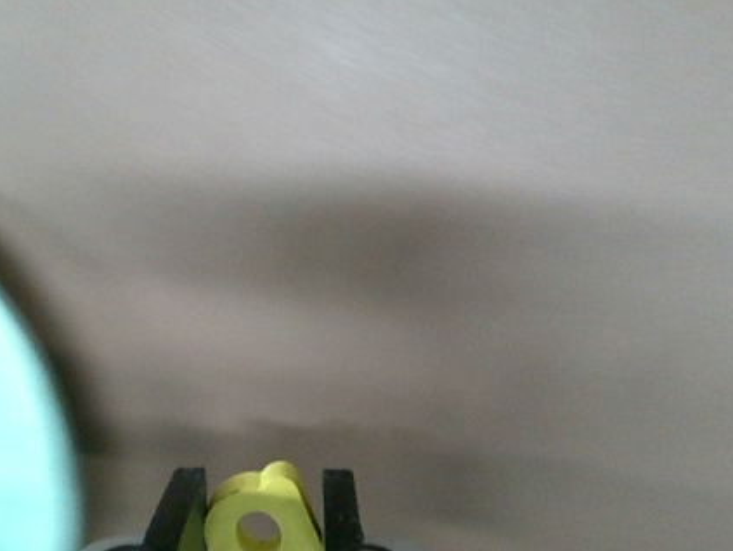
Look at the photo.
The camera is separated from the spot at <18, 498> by 20.1 cm.
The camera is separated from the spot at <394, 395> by 20.5 cm.
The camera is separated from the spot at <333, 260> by 19.8 cm.
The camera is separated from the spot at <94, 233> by 19.7 cm.
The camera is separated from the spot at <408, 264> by 19.8 cm.
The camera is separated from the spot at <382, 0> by 18.3 cm.
